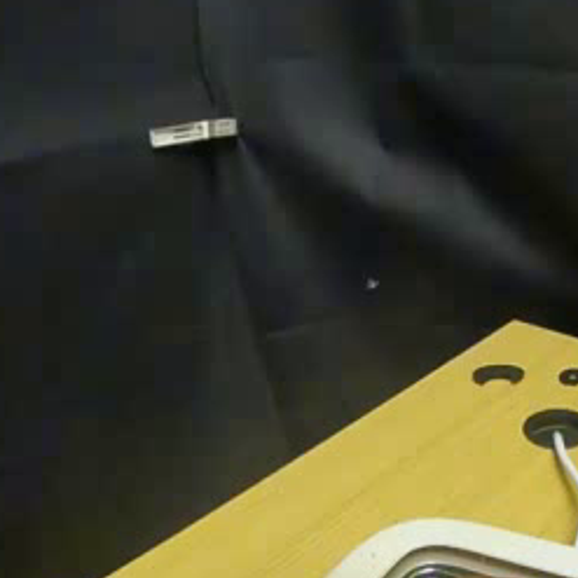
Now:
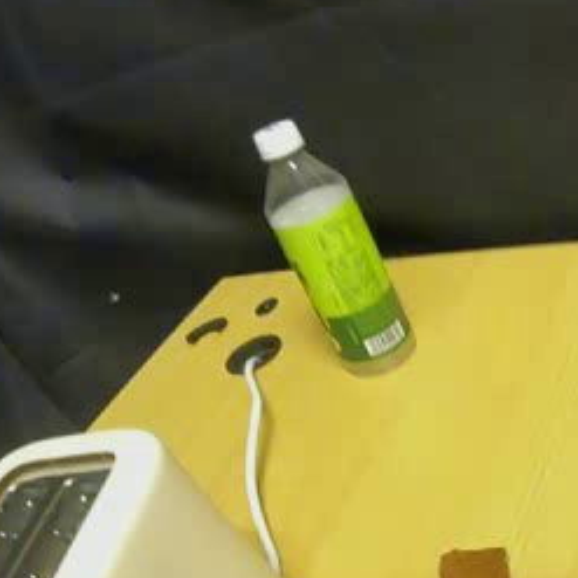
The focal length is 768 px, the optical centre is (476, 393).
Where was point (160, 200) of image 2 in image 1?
[477, 207]
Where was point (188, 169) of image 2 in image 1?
[532, 193]
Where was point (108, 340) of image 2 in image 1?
[346, 321]
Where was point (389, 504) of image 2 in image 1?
out of view
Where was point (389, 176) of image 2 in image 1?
out of view
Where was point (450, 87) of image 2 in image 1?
out of view
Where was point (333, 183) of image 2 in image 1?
out of view
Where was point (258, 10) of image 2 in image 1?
out of view
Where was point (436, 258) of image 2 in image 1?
out of view
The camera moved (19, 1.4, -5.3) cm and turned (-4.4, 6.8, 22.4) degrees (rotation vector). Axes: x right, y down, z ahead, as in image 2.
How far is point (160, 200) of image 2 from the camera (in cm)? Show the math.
Same point in image 1: (477, 207)
Lens distortion: too large to triangulate
Depth by eye ≈ 78.8 cm
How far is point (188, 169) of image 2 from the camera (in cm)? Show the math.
Same point in image 1: (532, 193)
Lens distortion: too large to triangulate
Depth by eye ≈ 74.2 cm
